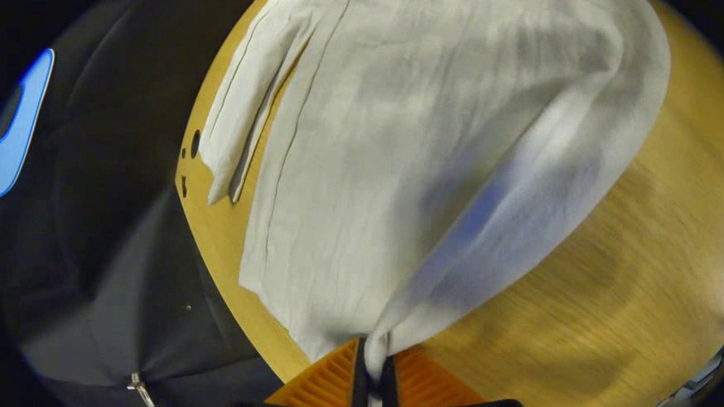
Operator: Estimate the camera's range to pixel (470, 83). Measure in inches.
Robot: Its depth is about 4.2 inches.
Operator: Now find how far pixel (185, 189) is from pixel (558, 322). Measure in inches.
Robot: Around 23.0 inches, point to point.
Operator: Quick one: depth of pixel (325, 223)? Measure in inches.
Robot: Roughly 6.5 inches.
Operator: Estimate how far from the lens pixel (558, 322) is. Measure in inches.
Robot: That's 3.0 inches.
Operator: What's the camera's distance to pixel (189, 94)? Measure in inches.
Robot: 17.1 inches, roughly.
Operator: Pixel (185, 189) further away than pixel (196, 229)?
Robot: yep
Operator: Let me know the depth of pixel (526, 392). Measure in inches.
Robot: Depth: 3.0 inches.
